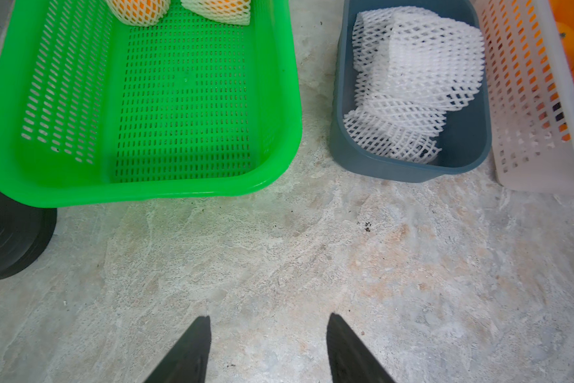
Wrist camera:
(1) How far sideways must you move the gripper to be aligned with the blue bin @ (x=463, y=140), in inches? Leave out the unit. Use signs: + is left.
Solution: -8.6
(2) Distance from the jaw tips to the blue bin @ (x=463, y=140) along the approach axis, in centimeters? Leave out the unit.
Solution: 18.7
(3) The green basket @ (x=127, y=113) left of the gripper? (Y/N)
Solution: Y
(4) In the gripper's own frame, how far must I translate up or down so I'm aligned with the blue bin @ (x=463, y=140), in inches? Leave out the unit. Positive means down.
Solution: -1.1
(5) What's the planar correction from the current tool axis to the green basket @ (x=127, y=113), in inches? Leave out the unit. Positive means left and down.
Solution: (7.4, -1.9)
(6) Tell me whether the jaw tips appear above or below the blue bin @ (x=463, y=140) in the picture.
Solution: below
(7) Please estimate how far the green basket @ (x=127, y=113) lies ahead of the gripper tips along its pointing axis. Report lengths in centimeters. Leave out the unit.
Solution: 24.5
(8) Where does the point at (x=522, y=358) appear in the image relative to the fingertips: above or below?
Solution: below
